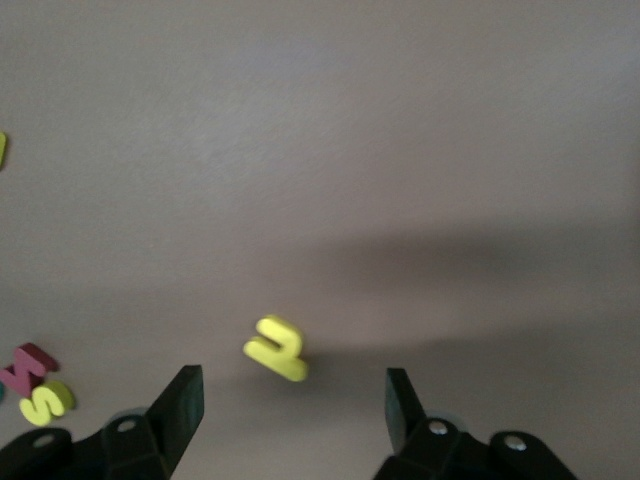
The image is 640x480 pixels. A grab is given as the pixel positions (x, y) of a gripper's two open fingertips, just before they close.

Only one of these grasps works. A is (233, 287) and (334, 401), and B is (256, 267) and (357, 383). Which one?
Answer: A

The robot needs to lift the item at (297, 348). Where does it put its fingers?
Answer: [[263, 379], [304, 311]]

